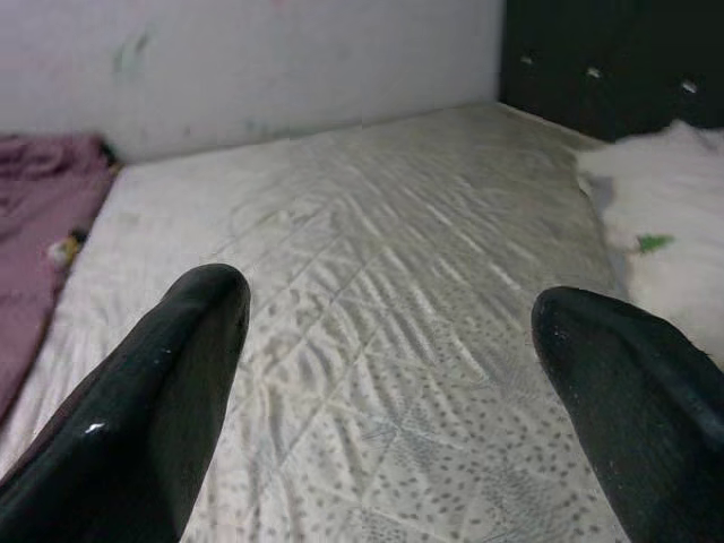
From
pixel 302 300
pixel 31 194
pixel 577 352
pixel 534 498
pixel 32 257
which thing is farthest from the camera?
pixel 31 194

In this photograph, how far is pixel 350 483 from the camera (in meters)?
0.464

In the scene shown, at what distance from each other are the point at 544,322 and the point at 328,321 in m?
0.584

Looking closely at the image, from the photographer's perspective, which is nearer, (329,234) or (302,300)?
(302,300)

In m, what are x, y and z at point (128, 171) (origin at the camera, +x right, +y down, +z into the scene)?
(-0.642, -0.268, 1.238)

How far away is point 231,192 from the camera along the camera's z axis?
107.5cm

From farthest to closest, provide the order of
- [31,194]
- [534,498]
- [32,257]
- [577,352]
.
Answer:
[31,194]
[32,257]
[534,498]
[577,352]

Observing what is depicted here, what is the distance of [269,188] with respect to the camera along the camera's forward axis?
107.9 centimetres

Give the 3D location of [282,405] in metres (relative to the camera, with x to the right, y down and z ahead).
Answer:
(-0.100, 0.162, 0.551)

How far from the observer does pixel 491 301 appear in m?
0.686

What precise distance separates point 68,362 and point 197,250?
0.297 m

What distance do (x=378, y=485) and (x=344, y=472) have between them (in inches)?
1.52

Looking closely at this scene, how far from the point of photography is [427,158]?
1.174 meters

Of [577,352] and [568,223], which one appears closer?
[577,352]

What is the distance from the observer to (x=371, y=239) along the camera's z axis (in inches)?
33.69

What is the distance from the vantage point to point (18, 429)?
55.6cm

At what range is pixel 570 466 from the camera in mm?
461

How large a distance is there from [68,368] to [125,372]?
0.698 metres

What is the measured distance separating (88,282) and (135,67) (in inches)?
26.75

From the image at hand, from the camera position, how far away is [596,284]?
705 mm

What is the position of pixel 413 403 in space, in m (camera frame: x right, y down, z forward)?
(0.056, 0.156, 0.540)

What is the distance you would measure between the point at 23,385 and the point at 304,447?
1.356 feet

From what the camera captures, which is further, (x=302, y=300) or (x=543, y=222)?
(x=543, y=222)
